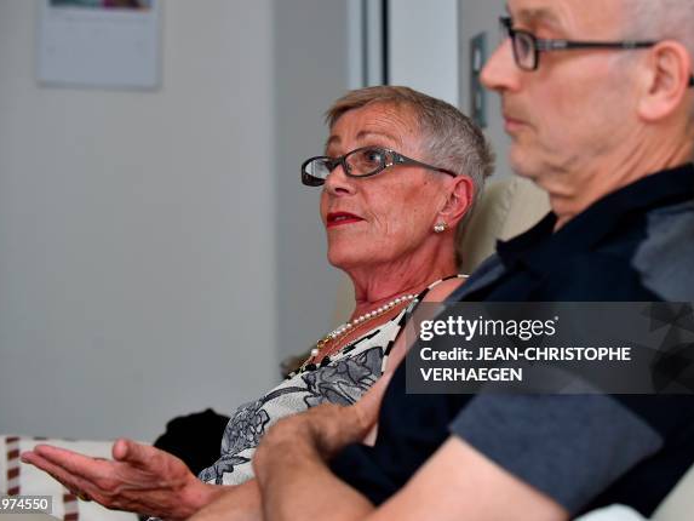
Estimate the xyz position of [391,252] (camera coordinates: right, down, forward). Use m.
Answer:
(0.08, -0.01, 1.90)

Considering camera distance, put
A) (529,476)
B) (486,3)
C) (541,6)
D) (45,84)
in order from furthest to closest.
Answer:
(45,84), (486,3), (541,6), (529,476)

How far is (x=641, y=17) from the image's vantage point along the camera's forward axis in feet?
3.33

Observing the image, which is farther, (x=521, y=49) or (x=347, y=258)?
(x=347, y=258)

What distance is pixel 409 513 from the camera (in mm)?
912

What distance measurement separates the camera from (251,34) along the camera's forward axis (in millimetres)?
3734

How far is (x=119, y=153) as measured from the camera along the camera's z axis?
364cm

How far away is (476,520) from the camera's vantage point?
2.91ft

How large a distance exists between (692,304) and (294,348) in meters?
2.77

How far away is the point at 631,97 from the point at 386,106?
0.91 meters

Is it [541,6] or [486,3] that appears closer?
[541,6]

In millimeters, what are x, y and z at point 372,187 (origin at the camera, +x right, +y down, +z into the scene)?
(45, -130, 1909)

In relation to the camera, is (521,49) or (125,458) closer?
(521,49)

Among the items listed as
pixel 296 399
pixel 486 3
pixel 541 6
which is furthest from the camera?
pixel 486 3

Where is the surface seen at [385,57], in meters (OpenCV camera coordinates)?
(0.12, -0.64, 3.40)

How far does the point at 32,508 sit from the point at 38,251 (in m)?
2.34

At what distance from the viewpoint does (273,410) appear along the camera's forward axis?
162cm

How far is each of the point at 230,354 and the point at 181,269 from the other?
0.34m

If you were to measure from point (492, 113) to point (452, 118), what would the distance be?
599 mm

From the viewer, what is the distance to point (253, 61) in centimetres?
373

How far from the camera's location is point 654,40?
1018mm

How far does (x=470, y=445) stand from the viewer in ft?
2.95

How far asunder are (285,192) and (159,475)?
2325 millimetres
